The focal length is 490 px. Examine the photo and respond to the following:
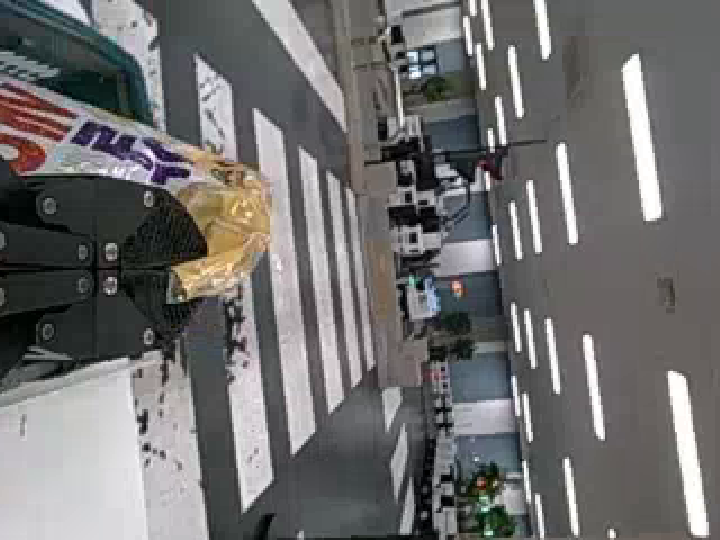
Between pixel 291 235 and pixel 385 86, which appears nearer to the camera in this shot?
pixel 291 235

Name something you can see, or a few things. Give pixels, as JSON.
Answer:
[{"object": "snack bag", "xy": [124, 149]}]

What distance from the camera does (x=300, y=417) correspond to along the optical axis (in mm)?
3319

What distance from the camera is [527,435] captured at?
38.553ft

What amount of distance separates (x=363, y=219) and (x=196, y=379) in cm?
479.6

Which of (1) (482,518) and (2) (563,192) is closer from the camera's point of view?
(2) (563,192)

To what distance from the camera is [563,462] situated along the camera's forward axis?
26.523ft

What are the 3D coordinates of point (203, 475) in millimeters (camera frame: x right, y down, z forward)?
(-655, 865, 2042)

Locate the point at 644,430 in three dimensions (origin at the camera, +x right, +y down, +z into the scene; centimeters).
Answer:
(259.6, 147.0, 442.1)

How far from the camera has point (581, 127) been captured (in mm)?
5266

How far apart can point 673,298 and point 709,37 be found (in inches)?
69.48

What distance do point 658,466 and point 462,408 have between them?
10.220 meters

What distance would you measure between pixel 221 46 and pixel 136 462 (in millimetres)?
2735

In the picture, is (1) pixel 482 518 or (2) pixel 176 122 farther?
(1) pixel 482 518

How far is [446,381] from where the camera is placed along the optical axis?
562.80 inches

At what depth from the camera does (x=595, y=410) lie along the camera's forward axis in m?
5.924

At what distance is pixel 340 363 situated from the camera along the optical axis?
14.996 feet

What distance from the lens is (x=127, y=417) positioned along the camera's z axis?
0.524m
